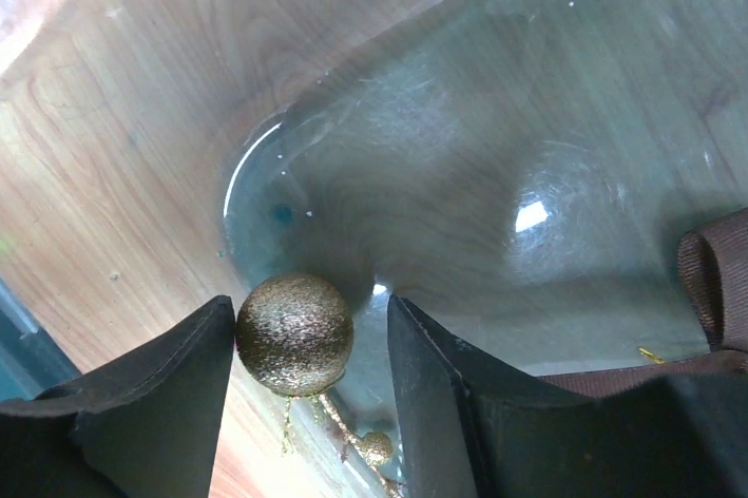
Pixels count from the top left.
1. If you counted objects on each side of the photo's vertical midline, which side's count, right or left, would include the brown strap located at 722,286?
right
2. Suppose a robot labels objects in order along a horizontal pass, and the gold glitter ball located at 294,332 gets a later label than the brown strap located at 722,286. Did it start at the right or left?
right
3. Plotting raw top-origin pixel (x, y) centers on a standard y-up chart, which point sits nearer the chart's bottom, the gold glitter ball located at 294,332 or the small gold bead located at 377,446?
the gold glitter ball
